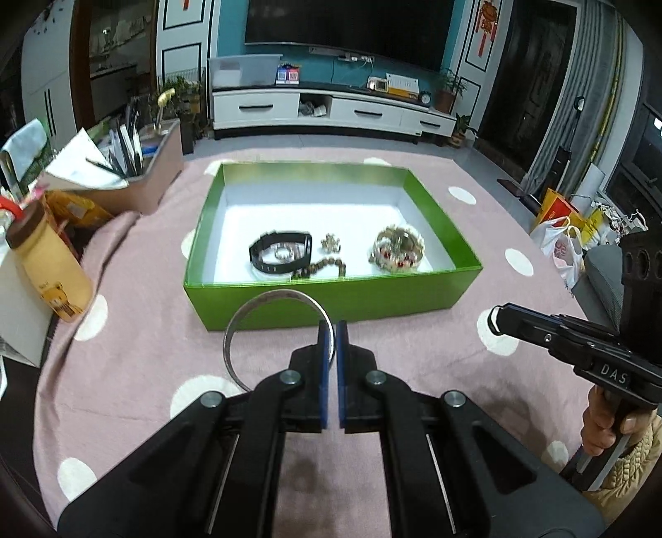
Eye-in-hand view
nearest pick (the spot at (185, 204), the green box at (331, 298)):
The green box at (331, 298)
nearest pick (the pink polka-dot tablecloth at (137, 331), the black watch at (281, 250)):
The pink polka-dot tablecloth
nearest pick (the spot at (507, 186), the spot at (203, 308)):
The spot at (203, 308)
